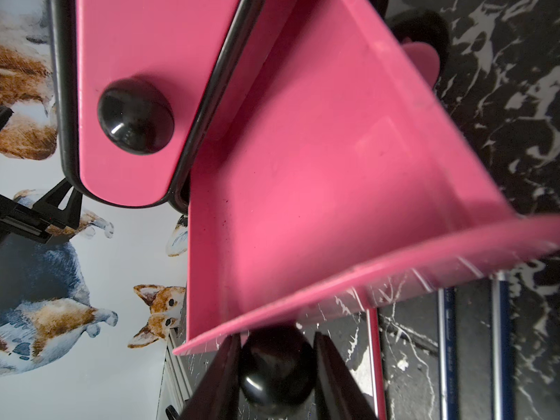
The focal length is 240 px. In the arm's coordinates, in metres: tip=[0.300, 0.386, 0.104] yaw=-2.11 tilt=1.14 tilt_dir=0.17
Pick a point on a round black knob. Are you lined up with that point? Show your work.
Round black knob: at (276, 374)
Spot straight below the gripper: (402, 329)
Error right in the picture ≈ 0.016 m (as if seen from straight overhead; perspective puts the point's pixel left of the landing spot)
Error up in the picture ≈ -0.003 m
Picture right, in the arm's axes = (cos(yaw), sin(yaw)) = (cos(-2.11), sin(-2.11)) = (-0.513, -0.858)
Picture up, in the arm's axes = (-sin(yaw), cos(yaw)) = (0.858, -0.513)
Move = error right × picture right + error up × picture up = 0.016 × (-0.513, -0.858) + (-0.003) × (0.858, -0.513) = (-0.011, -0.012) m
Target = tip + move = (0.300, 0.386) + (-0.011, -0.012) = (0.289, 0.374) m
Length of the move = √((-0.011)² + (-0.012)²) = 0.016 m
Lined up (within 0.02 m)? 0.016 < 0.02, so yes
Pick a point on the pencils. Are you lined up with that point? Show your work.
Pencils: at (498, 345)
Spot straight below the gripper: (402, 329)
Error right in the picture ≈ 0.046 m
Error up in the picture ≈ -0.001 m
Picture right, in the arm's axes = (cos(yaw), sin(yaw)) = (cos(-2.11), sin(-2.11)) = (-0.513, -0.858)
Picture up, in the arm's axes = (-sin(yaw), cos(yaw)) = (0.858, -0.513)
Move = error right × picture right + error up × picture up = 0.046 × (-0.513, -0.858) + (-0.001) × (0.858, -0.513) = (-0.024, -0.039) m
Target = tip + move = (0.300, 0.386) + (-0.024, -0.039) = (0.276, 0.347) m
Length of the move = √((-0.024)² + (-0.039)²) = 0.046 m
Lined up (within 0.02 m)? 0.046 ≥ 0.02, so no
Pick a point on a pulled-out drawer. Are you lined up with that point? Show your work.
Pulled-out drawer: at (315, 163)
Spot straight below the gripper: (402, 329)
Error right in the picture ≈ 0.011 m (as if seen from straight overhead; perspective puts the point's pixel left of the landing spot)
Error up in the picture ≈ 0.077 m
Picture right, in the arm's axes = (cos(yaw), sin(yaw)) = (cos(-2.11), sin(-2.11)) = (-0.513, -0.858)
Picture up, in the arm's axes = (-sin(yaw), cos(yaw)) = (0.858, -0.513)
Move = error right × picture right + error up × picture up = 0.011 × (-0.513, -0.858) + 0.077 × (0.858, -0.513) = (0.060, -0.049) m
Target = tip + move = (0.300, 0.386) + (0.060, -0.049) = (0.360, 0.337) m
Length of the move = √(0.060² + (-0.049)²) = 0.077 m
Lined up (within 0.02 m)? 0.077 ≥ 0.02, so no
